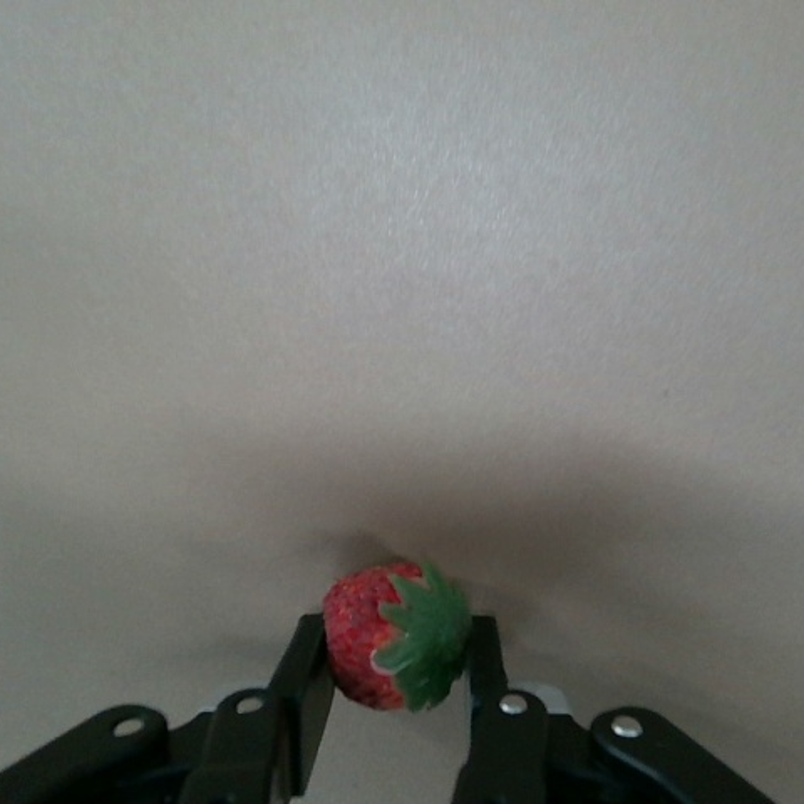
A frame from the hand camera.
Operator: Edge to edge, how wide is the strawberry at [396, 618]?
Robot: 30 mm
